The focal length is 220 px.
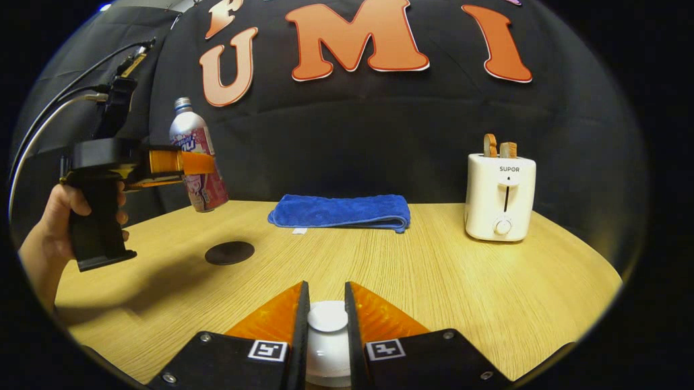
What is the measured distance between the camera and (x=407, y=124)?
1.603ft

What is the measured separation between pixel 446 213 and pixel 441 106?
0.293m

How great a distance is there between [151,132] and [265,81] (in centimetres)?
73.6

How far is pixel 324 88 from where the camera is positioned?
1.628ft

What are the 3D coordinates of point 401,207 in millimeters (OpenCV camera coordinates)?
(126, 31, 482)

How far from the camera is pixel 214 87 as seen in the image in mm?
558

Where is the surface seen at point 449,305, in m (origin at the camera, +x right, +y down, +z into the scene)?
(0.121, 0.142, 0.196)

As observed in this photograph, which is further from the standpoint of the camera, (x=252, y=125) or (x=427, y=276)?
(x=252, y=125)

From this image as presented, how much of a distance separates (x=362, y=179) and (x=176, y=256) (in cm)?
49.3

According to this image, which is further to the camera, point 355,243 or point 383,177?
point 383,177

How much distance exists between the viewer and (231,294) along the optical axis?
227 mm

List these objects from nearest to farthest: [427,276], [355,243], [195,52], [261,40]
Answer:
[427,276] → [355,243] → [261,40] → [195,52]

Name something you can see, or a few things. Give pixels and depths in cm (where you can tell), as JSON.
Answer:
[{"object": "folded blue towel", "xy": [340, 211], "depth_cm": 51.0}, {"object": "teacup lid", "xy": [328, 318]}]

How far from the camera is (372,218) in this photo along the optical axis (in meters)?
0.450

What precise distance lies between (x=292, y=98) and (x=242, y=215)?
1.315ft

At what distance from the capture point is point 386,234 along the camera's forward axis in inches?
16.35

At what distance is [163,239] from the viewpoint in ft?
1.211

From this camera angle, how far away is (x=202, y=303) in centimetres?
19.8
